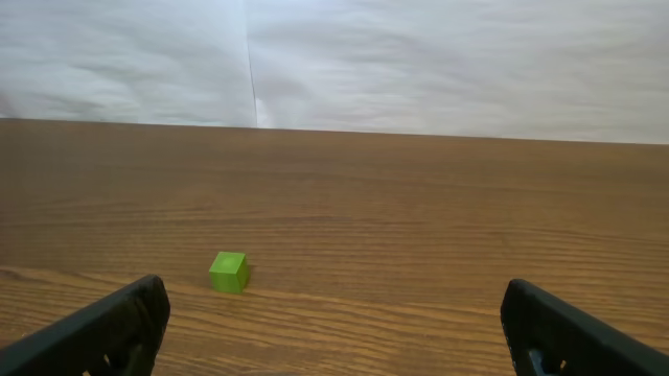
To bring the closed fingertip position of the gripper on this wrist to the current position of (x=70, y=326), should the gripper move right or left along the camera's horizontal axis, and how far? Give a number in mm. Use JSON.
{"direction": "left", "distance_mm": 54}

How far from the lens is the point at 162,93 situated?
2.144 ft

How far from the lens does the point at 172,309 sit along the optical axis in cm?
30.3

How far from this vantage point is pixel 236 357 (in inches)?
10.40

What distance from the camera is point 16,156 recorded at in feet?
1.874

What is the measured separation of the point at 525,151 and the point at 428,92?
0.622ft

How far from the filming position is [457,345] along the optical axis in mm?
272

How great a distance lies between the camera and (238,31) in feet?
1.880

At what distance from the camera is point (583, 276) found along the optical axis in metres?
0.333

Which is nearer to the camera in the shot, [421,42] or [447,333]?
[447,333]

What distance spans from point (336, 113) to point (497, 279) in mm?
408

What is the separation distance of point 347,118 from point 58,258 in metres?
0.468

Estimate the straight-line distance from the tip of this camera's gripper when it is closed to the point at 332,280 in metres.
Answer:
0.239

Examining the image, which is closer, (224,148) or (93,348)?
(93,348)

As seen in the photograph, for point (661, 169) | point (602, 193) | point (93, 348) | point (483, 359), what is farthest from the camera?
point (661, 169)

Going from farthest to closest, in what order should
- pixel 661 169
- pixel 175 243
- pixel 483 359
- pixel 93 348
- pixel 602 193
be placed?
pixel 661 169 > pixel 602 193 > pixel 175 243 > pixel 483 359 > pixel 93 348

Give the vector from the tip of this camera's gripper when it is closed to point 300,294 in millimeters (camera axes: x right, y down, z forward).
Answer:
(-30, 65, 218)

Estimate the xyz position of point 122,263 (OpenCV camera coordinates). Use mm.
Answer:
(-219, 75, 355)

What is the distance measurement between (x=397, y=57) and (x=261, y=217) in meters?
0.351

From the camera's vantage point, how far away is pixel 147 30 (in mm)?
592

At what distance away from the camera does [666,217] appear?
0.412 m

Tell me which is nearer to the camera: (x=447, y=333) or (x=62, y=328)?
(x=62, y=328)

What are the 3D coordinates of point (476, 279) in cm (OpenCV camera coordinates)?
(13.9, 8.5, 33.0)

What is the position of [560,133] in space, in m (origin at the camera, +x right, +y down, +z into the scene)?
(0.404, -0.104, 0.602)

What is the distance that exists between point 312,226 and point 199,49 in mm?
407

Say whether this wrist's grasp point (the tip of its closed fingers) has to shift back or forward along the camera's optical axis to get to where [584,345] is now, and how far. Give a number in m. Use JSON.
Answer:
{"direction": "back", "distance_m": 0.031}

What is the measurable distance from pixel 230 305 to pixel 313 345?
0.282 ft
